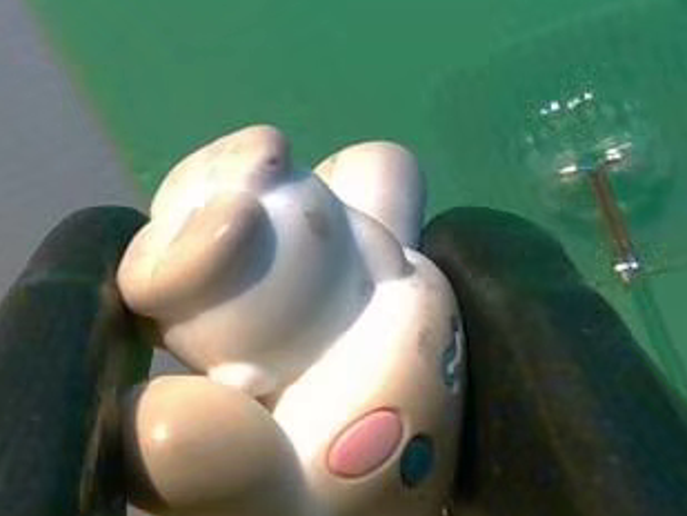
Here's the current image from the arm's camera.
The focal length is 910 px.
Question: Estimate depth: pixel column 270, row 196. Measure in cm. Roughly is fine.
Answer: Approximately 8 centimeters.

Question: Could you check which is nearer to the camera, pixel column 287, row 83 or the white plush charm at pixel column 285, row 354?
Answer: The nearer one is the white plush charm at pixel column 285, row 354.

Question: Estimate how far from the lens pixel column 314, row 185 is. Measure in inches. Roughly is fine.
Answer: I'd say 3 inches.

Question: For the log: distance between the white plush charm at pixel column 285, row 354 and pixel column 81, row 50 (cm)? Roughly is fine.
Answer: The distance is about 13 centimeters.

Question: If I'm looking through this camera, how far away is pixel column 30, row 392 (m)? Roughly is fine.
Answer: 0.06 meters or so.

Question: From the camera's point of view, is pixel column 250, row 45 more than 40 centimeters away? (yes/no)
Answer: No.

